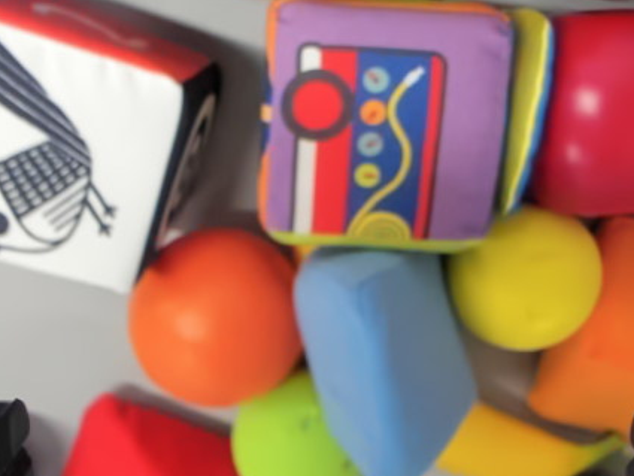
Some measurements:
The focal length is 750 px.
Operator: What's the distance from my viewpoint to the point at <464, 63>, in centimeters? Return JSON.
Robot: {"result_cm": 24}
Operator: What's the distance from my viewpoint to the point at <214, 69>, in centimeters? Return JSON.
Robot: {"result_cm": 30}
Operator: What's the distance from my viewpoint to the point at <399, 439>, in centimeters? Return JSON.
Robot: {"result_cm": 23}
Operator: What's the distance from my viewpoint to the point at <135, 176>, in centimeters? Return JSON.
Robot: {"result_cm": 25}
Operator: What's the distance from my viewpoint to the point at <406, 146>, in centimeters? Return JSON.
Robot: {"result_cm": 25}
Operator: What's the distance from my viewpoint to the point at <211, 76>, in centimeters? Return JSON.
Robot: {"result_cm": 29}
